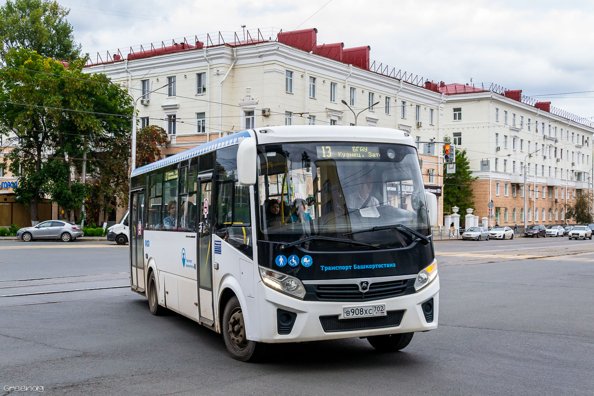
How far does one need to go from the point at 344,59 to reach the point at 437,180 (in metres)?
16.1

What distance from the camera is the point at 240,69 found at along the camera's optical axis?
4222 centimetres

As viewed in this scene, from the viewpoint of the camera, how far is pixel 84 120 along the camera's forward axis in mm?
40281

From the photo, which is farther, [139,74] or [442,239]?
[442,239]

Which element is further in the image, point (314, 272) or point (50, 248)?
point (50, 248)

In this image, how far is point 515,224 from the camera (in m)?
73.9

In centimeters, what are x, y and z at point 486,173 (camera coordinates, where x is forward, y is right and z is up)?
(6931, 2085, 268)

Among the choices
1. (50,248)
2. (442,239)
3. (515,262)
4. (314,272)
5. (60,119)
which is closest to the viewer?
(314,272)

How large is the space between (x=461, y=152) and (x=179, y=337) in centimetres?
6453

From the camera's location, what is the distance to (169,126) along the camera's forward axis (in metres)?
45.0

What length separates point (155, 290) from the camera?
34.4 ft

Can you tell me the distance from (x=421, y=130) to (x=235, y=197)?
49309 mm

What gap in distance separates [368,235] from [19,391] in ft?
12.0

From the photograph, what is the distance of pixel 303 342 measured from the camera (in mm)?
8203

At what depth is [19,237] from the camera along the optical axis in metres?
37.8

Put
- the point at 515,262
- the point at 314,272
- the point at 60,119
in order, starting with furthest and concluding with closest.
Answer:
the point at 60,119, the point at 515,262, the point at 314,272

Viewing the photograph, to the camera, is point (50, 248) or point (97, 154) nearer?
point (50, 248)

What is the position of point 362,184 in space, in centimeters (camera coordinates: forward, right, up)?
(677, 71, 15)

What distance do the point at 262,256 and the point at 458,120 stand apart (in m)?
68.5

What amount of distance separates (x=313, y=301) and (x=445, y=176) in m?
62.7

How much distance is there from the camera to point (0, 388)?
19.2 ft

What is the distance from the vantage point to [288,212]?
6.50m

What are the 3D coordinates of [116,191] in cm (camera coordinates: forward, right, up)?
(4288, -1233, 45)
